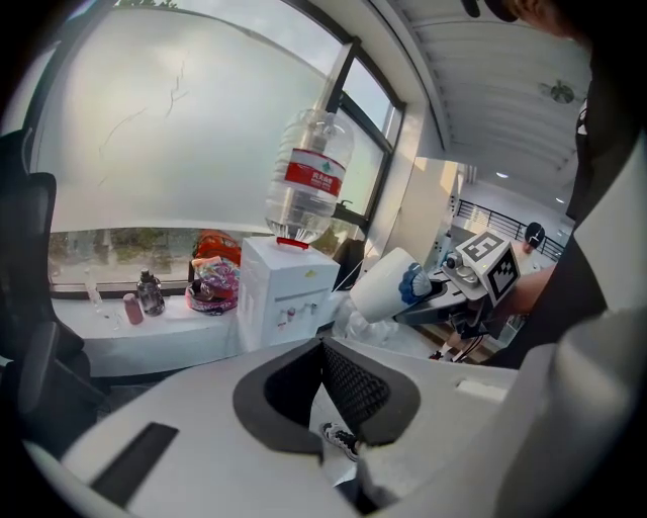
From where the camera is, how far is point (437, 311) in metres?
0.175

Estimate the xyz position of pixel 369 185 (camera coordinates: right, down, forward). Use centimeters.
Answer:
(47.9, -77.1, 145.9)

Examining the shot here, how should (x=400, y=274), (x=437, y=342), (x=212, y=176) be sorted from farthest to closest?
(x=437, y=342)
(x=212, y=176)
(x=400, y=274)

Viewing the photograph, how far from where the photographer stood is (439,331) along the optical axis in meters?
1.606

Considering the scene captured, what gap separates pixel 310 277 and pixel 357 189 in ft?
3.895

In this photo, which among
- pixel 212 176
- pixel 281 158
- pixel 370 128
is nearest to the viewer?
pixel 281 158

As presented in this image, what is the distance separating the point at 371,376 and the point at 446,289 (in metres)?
0.212

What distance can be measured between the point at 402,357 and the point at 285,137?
1.902 feet

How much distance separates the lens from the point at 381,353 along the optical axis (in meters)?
0.071

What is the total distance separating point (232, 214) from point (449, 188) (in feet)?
5.680

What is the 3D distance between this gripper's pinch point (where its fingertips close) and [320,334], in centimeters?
139.4

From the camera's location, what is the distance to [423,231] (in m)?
1.251

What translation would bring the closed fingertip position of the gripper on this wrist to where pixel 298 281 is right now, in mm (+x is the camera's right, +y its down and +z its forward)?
(-86, 17, 369)

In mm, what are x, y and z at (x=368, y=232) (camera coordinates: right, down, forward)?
(508, -311, 1665)

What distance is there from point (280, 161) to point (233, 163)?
1.736 feet

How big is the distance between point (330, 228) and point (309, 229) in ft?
3.249

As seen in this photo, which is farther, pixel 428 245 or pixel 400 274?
pixel 428 245

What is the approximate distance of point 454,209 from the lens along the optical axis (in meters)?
1.401

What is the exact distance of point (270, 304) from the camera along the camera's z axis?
0.442 m

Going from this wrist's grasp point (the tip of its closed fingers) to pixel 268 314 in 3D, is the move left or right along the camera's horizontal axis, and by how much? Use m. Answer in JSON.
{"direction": "left", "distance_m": 0.182}

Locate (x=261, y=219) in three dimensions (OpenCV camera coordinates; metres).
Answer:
(-0.411, -0.271, 0.956)

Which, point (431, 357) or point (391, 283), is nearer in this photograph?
point (391, 283)

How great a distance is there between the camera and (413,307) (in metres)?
0.194

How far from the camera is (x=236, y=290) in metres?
0.710

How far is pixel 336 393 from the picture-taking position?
0.075 meters

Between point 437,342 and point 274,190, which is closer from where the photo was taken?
point 274,190

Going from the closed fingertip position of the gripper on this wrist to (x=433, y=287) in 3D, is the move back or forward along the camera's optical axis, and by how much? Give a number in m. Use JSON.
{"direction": "forward", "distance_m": 0.108}
